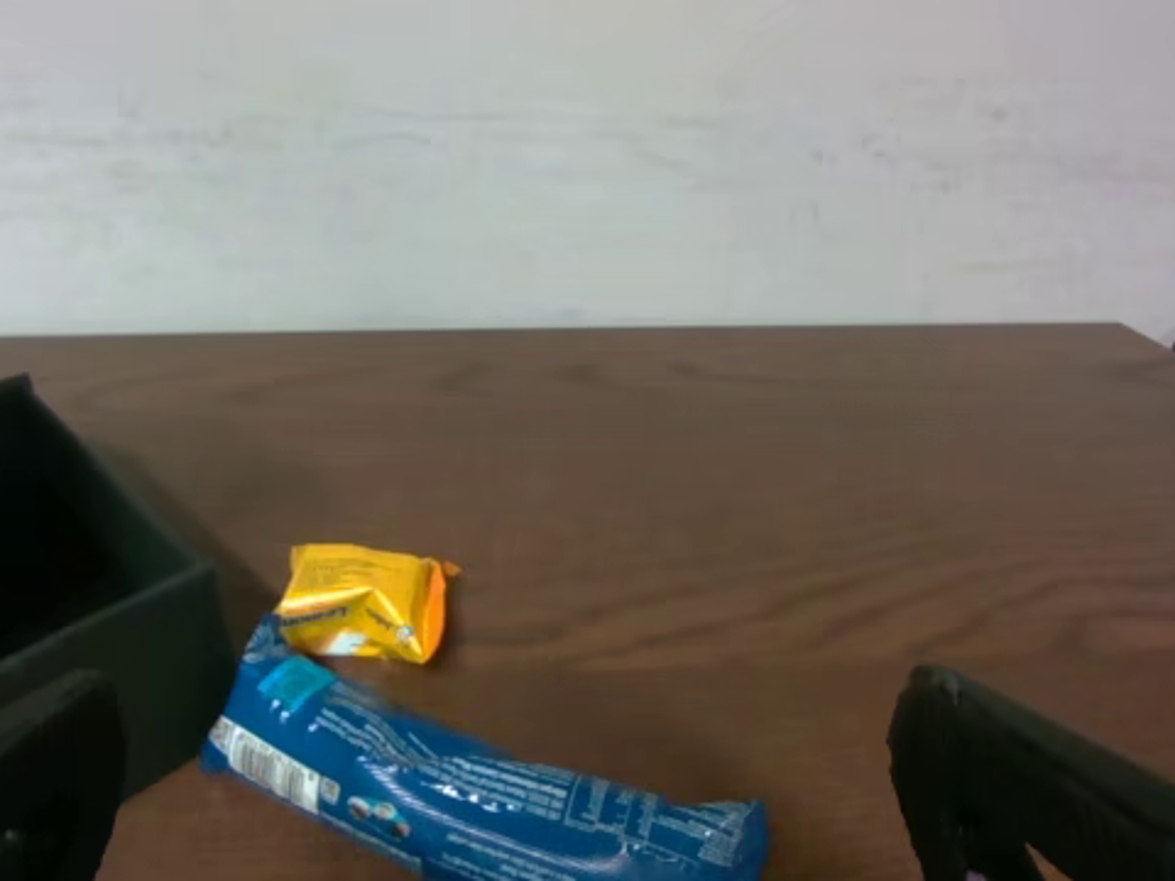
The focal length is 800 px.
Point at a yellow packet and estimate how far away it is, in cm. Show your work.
Location: (358, 610)
Opposite edges: (288, 591), (444, 617)
Size in pixels = sqrt((444 - 288)^2 + (617 - 591)^2) = 158 px
True size ≈ 6.2 cm
Depth = focal length * true size / size in pixels = 800 * 6.2 / 158 = 31.4 cm
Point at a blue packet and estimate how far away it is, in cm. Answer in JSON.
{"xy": [473, 816], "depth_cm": 22.2}
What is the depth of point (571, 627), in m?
0.34
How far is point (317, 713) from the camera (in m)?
0.25
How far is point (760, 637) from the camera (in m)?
0.33
